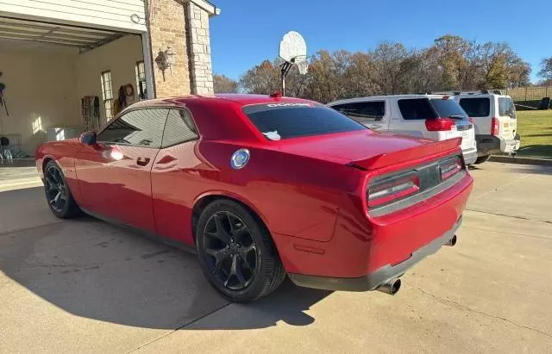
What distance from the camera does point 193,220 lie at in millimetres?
3260

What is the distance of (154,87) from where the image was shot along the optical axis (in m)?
11.1

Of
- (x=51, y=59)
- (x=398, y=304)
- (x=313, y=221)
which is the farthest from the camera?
(x=51, y=59)

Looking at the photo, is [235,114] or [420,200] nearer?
[420,200]

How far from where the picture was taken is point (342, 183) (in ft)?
7.64

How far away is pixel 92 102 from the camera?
16.4 m

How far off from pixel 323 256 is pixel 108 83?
1520 centimetres

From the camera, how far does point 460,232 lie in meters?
4.62

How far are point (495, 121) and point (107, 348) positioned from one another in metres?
9.19

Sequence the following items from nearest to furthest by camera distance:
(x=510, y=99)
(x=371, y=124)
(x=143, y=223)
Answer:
(x=143, y=223), (x=371, y=124), (x=510, y=99)

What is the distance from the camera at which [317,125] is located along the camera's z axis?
3541 millimetres

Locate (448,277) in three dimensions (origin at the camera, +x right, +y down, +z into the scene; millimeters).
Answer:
(1418, 827, 3410)

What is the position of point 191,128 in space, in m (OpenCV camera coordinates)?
(-0.69, -0.39, 3.36)

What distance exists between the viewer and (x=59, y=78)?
17047mm

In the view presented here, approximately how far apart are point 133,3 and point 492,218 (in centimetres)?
938

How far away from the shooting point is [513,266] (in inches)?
144

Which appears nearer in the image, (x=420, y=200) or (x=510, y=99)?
(x=420, y=200)

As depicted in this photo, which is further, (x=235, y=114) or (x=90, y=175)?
(x=90, y=175)

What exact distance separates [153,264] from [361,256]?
214 centimetres

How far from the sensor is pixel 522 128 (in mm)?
19828

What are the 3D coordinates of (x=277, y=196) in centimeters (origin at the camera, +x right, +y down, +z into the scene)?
(1, 12, 258)

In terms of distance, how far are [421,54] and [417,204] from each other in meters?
53.1

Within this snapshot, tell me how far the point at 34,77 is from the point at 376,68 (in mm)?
42587
